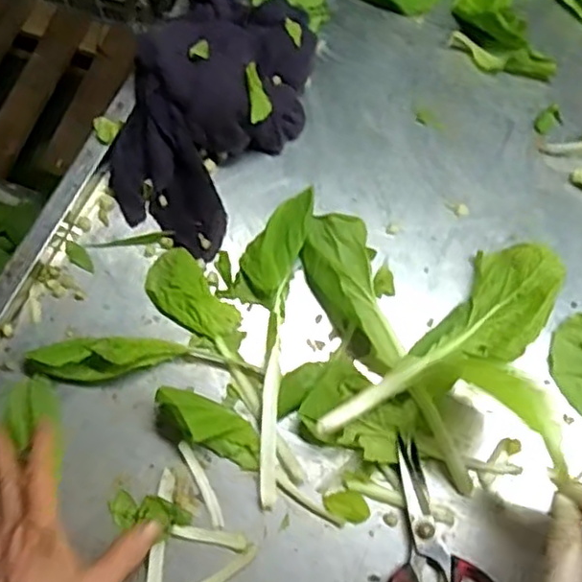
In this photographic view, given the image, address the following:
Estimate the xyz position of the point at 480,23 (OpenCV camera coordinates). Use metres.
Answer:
(0.166, -0.233, 0.597)

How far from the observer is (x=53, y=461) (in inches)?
17.29

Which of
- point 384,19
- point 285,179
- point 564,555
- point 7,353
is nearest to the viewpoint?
point 564,555

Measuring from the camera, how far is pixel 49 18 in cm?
147.4

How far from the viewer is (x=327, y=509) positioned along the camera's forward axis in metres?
0.476

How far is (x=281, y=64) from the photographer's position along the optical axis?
1.912ft

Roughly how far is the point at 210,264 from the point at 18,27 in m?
1.197

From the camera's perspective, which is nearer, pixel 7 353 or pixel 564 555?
pixel 564 555

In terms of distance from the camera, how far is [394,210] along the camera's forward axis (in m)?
0.568

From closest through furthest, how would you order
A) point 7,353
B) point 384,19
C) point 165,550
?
1. point 165,550
2. point 7,353
3. point 384,19

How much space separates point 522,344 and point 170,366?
275 mm

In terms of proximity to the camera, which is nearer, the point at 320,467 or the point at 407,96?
the point at 320,467

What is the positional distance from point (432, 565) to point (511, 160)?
35.2 cm

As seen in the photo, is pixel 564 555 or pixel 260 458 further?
pixel 260 458

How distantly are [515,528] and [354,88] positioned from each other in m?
0.401

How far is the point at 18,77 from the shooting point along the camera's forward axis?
1.420 m

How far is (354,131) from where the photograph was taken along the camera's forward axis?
596 millimetres

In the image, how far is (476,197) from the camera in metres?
0.574

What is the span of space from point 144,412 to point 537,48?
48.4cm

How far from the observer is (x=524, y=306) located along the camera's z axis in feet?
1.713

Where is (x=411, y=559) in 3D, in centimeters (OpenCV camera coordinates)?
(8.9, 19.7, 46.3)

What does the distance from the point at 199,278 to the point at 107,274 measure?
7.7cm

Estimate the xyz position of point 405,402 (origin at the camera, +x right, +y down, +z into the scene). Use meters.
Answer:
(0.088, 0.086, 0.499)
